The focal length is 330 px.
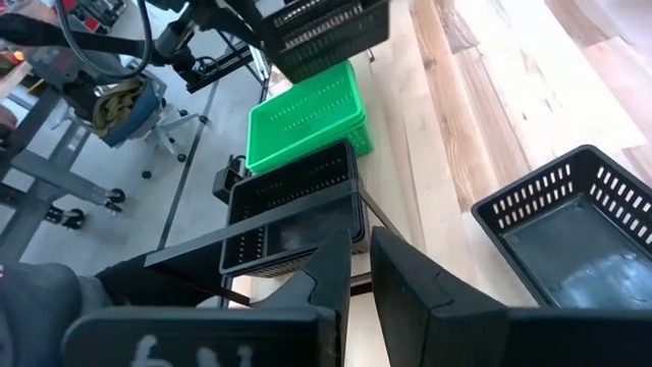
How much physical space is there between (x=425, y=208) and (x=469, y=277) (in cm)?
9.2

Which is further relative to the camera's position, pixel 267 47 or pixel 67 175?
pixel 67 175

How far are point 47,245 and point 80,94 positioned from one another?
5.044 ft

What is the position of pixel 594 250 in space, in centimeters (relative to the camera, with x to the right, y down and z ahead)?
(22.5, 5.6, 28.0)

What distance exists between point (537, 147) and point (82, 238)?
3353 mm

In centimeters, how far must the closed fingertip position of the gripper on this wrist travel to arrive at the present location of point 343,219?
26.0

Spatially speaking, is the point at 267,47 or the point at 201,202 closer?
the point at 267,47

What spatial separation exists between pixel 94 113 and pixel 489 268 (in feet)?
9.09

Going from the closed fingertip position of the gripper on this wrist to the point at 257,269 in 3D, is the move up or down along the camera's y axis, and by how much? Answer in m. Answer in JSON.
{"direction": "down", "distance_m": 0.067}

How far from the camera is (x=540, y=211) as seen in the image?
315mm

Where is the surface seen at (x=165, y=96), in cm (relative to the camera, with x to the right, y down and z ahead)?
(-178.7, -95.1, 350.4)

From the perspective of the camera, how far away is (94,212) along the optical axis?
2.85m

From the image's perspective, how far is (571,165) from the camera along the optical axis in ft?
0.95

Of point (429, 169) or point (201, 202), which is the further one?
point (201, 202)

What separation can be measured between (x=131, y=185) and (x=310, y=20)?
116.51 inches

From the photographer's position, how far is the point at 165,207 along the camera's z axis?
7.672ft

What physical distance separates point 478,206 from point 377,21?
23.7 centimetres

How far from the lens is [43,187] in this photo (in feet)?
7.75

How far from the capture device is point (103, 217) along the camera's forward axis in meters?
2.73

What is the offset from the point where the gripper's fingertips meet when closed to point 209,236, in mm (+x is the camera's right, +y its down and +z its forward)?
(-110, 22, 156)

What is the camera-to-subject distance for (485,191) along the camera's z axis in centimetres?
35.5

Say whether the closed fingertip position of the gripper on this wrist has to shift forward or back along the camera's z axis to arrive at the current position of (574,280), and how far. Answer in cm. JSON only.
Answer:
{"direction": "forward", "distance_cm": 16.6}

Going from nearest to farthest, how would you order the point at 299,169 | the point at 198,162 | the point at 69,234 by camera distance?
the point at 299,169 < the point at 198,162 < the point at 69,234

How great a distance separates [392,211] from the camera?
15.73 inches

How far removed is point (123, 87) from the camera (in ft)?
7.81

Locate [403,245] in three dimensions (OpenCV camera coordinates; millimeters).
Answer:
(19, 16, 89)

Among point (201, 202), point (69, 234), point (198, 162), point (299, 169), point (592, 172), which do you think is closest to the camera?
point (592, 172)
